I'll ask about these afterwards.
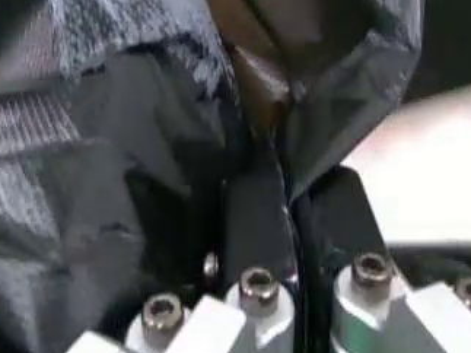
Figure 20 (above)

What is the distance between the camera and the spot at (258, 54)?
About 5.4 inches.

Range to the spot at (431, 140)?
Looks like 19.6 inches.

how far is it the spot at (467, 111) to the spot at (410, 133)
Close to 2.3 inches.

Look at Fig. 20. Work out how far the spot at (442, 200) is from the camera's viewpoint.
Approximately 20.8 inches.

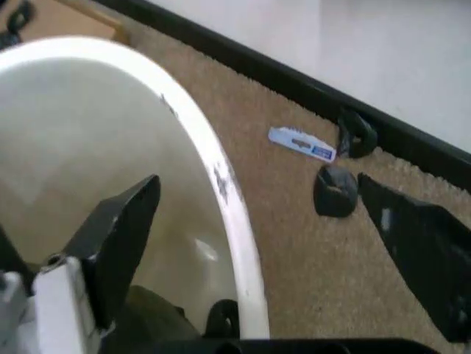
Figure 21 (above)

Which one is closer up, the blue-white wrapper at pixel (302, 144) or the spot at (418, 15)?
The spot at (418, 15), I think.

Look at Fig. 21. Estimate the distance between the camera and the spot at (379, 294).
Looks like 12.3 inches.

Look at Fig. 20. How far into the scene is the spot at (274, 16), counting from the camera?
Close to 5.2 inches.

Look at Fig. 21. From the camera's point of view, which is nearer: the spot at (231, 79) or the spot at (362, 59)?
The spot at (362, 59), it seems.

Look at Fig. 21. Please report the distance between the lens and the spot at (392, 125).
Maybe 12.9 inches.

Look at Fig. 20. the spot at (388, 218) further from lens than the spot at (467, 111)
yes

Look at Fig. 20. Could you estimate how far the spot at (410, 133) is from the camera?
19.8 inches.

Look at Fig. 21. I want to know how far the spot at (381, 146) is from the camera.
Roughly 14.2 inches from the viewpoint.

